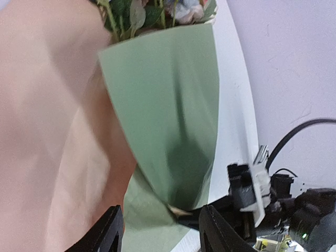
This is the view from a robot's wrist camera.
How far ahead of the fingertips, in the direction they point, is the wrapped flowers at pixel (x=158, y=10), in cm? Roughly 16.7 centimeters ahead of the tips.
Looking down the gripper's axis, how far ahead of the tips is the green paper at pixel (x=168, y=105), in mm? 127 millimeters ahead.
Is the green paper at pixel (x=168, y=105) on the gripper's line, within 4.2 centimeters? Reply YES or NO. YES
